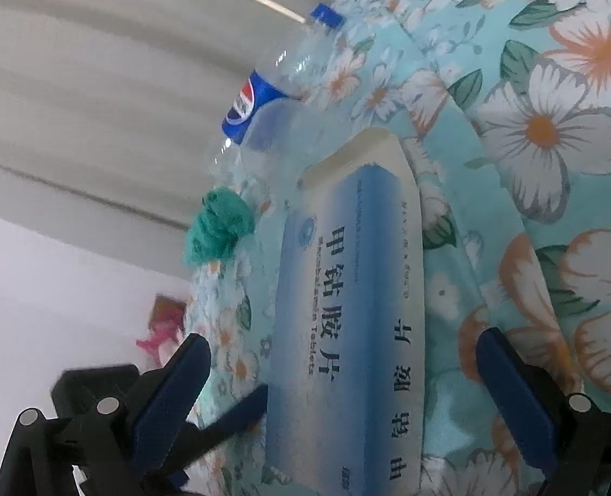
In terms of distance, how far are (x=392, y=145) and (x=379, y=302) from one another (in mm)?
86

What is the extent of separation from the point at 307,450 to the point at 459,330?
7.6 cm

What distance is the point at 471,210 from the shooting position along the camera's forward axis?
0.12 metres

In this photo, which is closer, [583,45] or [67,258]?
[583,45]

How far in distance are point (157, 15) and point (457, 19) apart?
1128 millimetres

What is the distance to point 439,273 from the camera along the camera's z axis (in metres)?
0.12

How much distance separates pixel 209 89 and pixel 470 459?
50.62 inches

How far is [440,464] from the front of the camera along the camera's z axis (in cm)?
9.4

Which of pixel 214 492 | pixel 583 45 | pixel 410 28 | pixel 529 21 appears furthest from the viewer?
pixel 214 492

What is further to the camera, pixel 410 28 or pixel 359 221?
pixel 410 28

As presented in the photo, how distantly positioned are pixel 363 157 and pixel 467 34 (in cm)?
10.2

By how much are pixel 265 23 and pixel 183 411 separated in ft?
3.80

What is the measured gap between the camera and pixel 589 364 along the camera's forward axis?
6.4 cm

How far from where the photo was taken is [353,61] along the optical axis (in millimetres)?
249

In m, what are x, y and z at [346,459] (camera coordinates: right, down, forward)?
(0.012, 0.073, 0.096)

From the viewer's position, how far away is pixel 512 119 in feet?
0.37

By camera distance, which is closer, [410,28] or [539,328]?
[539,328]

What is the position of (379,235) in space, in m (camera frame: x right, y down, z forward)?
(0.027, -0.005, 0.120)

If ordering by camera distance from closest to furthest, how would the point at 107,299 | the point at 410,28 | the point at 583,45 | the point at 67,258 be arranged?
the point at 583,45, the point at 410,28, the point at 67,258, the point at 107,299

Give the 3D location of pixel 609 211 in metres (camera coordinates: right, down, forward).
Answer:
(0.093, -0.011, 0.070)

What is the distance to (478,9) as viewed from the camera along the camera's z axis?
5.56 inches

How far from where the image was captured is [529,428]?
62mm

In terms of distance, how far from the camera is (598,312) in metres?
0.07
